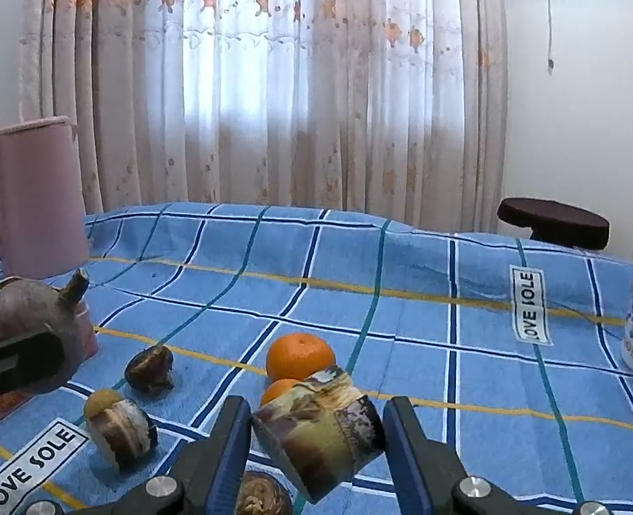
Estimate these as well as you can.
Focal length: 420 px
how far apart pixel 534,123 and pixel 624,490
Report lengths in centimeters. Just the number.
250.5
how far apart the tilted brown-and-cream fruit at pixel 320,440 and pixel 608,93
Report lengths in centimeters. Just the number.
256.9
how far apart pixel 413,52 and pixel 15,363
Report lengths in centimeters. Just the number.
195.9
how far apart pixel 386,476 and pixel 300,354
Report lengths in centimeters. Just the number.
9.9
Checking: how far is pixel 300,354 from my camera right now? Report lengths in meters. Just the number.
0.262
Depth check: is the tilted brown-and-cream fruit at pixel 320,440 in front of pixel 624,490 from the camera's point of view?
yes
